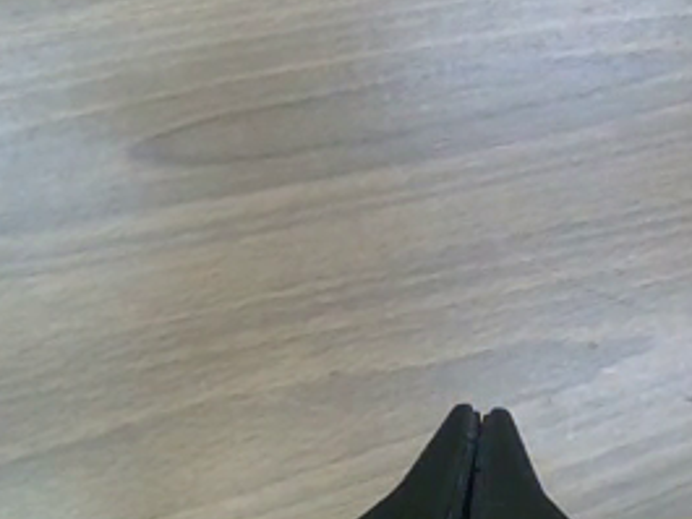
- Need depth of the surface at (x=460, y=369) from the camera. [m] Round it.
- approx. 0.29 m
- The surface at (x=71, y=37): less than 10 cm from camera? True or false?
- false
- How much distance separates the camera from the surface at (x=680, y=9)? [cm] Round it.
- approx. 28 cm
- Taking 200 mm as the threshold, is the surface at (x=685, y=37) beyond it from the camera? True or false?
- true
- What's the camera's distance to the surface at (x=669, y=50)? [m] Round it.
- approx. 0.28 m
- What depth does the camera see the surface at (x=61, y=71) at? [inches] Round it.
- approx. 10 in
